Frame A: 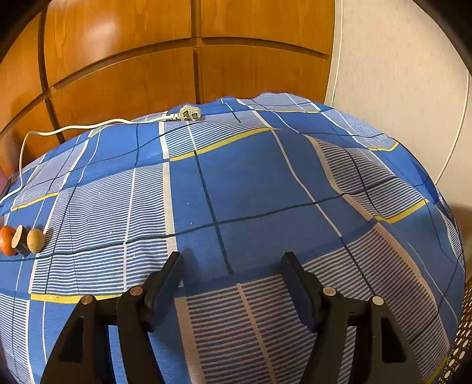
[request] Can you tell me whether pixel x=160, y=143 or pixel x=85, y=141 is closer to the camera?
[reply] pixel x=160, y=143
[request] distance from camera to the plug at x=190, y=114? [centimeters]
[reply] 26.9 centimeters
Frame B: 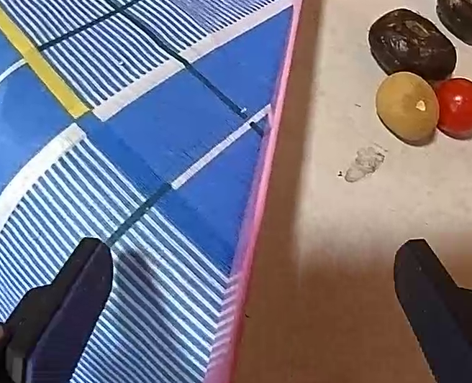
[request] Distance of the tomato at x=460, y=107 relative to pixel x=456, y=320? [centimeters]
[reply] 12.5 centimeters
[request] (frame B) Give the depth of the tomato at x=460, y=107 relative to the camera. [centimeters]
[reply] 17.5 centimeters
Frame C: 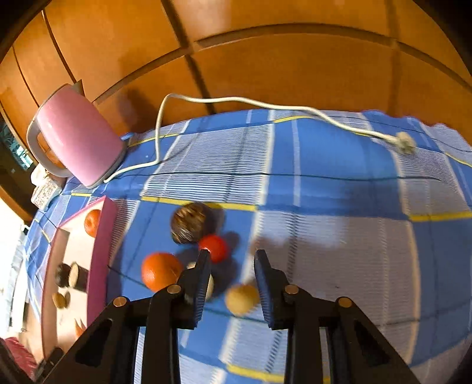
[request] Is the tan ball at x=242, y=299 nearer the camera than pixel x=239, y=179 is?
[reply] yes
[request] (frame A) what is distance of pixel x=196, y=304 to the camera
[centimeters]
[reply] 9.7 centimeters
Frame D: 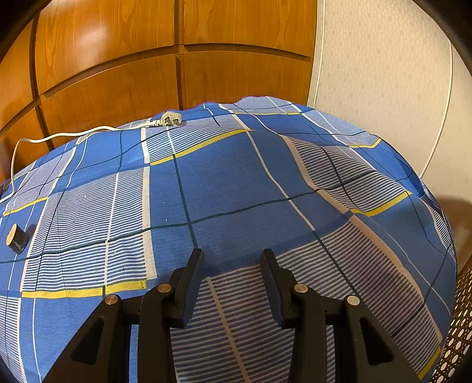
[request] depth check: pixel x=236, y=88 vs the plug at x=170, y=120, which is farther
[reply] pixel x=236, y=88
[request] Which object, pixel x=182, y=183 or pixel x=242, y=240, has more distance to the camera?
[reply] pixel x=182, y=183
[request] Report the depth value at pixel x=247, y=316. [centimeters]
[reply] 9.2 centimeters
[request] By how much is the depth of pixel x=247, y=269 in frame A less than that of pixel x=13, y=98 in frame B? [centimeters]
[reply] 3.1 centimeters
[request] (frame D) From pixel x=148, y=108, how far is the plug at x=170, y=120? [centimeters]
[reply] 13.8 centimeters
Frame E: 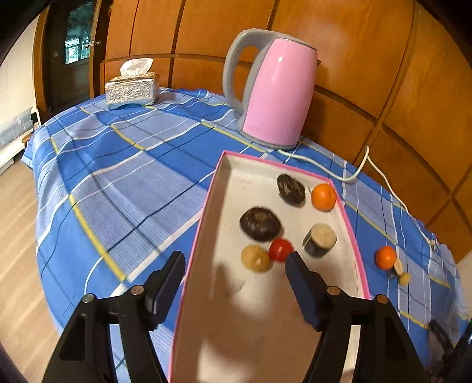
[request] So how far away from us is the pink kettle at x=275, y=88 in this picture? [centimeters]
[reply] 27.3 centimeters
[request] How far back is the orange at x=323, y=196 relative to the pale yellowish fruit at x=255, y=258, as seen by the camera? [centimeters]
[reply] 7.8 centimeters
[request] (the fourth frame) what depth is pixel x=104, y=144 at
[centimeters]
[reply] 23.6 centimeters
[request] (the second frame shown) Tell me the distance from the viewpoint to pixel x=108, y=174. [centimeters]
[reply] 14.1 centimeters
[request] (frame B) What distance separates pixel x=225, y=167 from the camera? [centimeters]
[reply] 15.1 centimeters
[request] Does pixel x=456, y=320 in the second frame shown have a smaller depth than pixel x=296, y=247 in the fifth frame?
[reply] yes
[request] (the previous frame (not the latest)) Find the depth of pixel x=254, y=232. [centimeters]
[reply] 14.0 centimeters
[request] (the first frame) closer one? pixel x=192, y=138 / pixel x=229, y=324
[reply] pixel x=229, y=324
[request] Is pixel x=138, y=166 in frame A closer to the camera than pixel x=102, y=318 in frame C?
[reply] no
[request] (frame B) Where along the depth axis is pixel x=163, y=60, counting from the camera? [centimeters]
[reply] 16.9 centimeters
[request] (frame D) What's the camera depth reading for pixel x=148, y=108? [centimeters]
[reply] 34.5 centimeters
